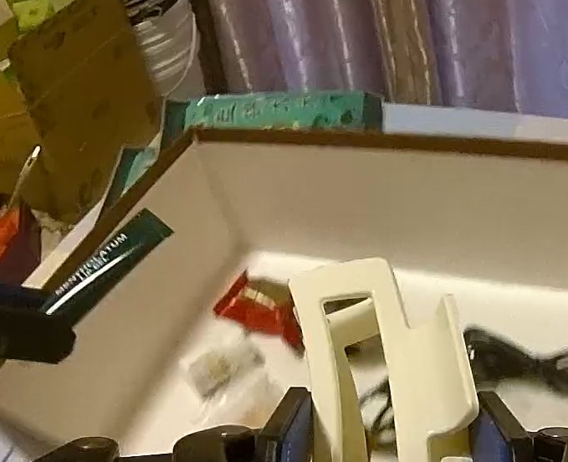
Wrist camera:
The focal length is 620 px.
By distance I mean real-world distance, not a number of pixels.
pixel (170, 166)–pixel (258, 343) distance - 13 cm
camera-to-pixel (10, 372) distance - 31 cm
measured distance pixel (463, 94) to pixel (139, 1) - 79 cm
